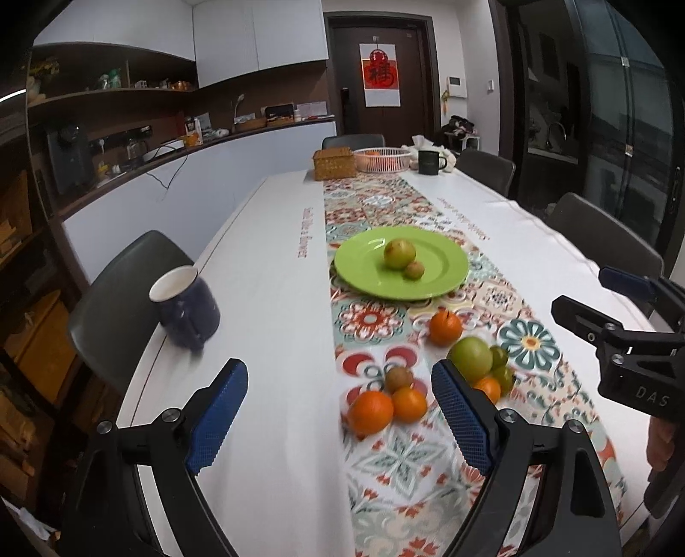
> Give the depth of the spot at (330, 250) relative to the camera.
Looks like 49.3 cm.
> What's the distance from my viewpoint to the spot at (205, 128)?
I'd estimate 178.9 cm.
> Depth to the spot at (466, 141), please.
176.8 cm or so.
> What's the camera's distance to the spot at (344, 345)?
That's 30.9 cm.
